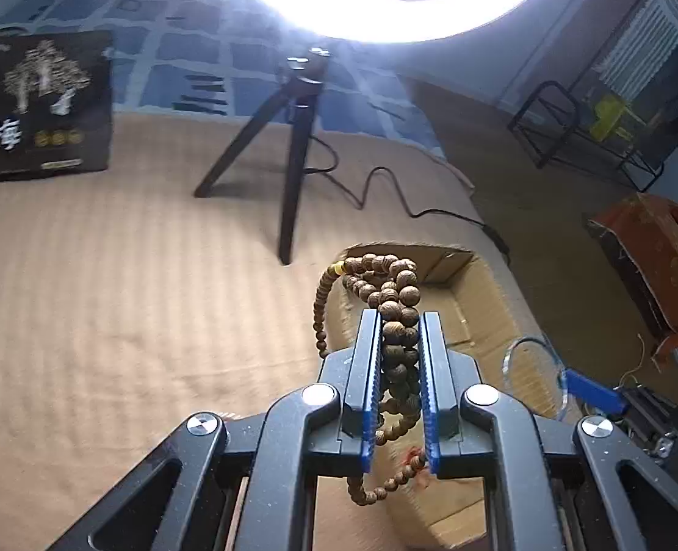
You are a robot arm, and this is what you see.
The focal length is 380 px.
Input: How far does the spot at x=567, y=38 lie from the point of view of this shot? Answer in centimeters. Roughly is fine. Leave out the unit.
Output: 148
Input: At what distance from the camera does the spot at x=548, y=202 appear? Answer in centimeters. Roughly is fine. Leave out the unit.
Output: 142
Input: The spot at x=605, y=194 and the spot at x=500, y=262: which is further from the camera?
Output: spot at x=605, y=194
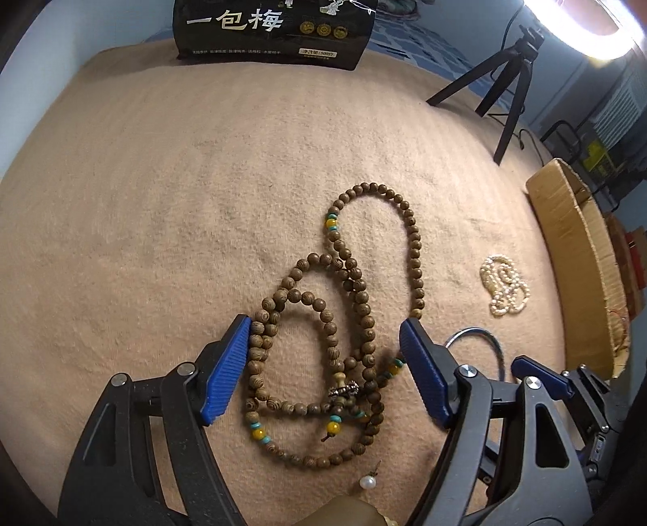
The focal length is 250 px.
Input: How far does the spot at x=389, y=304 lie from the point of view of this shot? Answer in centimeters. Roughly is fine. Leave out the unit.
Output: 13
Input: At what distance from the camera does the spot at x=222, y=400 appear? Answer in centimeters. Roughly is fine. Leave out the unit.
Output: 7
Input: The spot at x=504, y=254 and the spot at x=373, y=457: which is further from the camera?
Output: spot at x=504, y=254
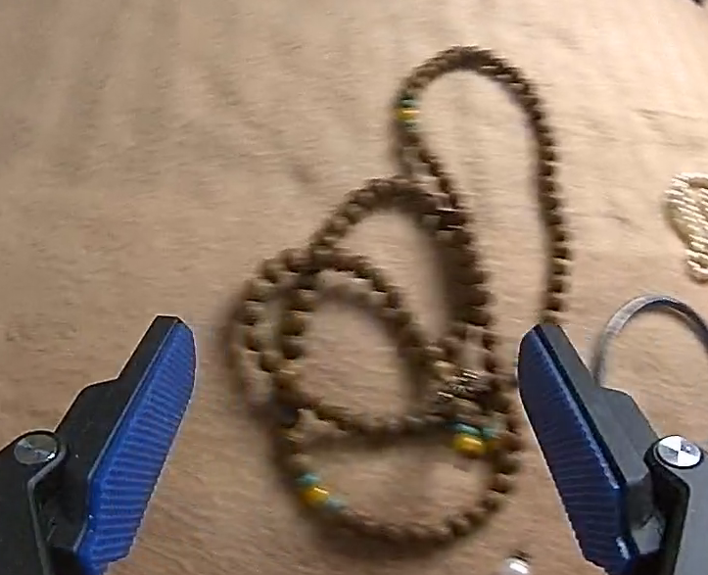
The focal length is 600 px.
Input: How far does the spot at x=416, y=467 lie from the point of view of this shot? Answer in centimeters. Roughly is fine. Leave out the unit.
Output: 16
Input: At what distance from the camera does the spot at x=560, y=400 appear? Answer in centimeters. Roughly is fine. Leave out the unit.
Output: 10
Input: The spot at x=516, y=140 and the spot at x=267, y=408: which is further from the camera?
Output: spot at x=516, y=140
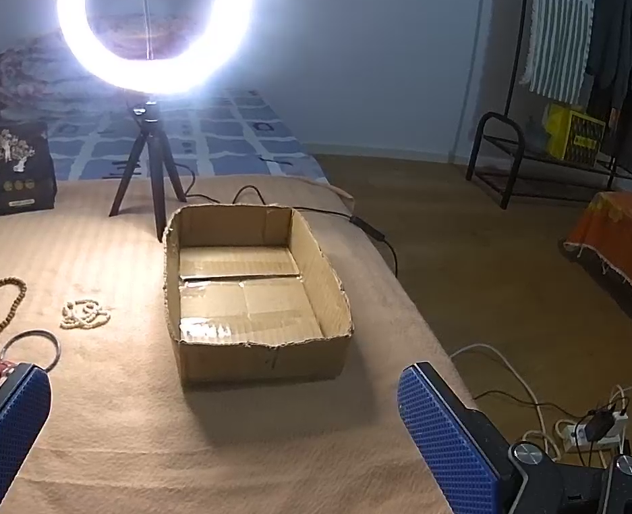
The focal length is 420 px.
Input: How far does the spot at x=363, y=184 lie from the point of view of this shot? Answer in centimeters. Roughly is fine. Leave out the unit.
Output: 177
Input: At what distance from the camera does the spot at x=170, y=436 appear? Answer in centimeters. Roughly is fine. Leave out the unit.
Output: 32
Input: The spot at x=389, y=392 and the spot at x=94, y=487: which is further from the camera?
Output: spot at x=389, y=392
